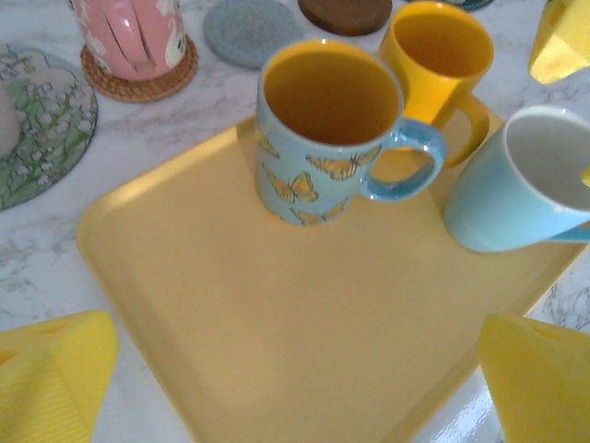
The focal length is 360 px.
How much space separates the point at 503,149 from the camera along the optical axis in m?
0.222

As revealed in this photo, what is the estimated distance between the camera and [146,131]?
12.57 inches

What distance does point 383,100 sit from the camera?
0.228 m

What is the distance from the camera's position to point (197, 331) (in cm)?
25.3

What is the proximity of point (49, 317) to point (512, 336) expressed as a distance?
0.279 m

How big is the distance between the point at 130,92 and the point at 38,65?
0.302 feet

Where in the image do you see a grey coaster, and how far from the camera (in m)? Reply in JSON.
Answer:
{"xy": [252, 29], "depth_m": 0.378}

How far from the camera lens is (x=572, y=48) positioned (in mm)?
177

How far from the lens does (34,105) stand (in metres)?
0.313

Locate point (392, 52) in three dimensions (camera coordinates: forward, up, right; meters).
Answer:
(0.261, 0.122, 0.072)

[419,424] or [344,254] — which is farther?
[344,254]

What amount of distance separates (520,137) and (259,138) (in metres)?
0.186

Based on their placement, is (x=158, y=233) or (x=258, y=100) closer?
(x=258, y=100)

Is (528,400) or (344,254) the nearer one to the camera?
(528,400)

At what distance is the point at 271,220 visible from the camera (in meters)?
0.295

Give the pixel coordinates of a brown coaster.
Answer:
[346,11]

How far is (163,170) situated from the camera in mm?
294

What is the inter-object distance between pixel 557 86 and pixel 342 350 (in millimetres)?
390

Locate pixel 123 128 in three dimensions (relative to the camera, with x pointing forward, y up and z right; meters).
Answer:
(0.317, 0.081, -0.151)
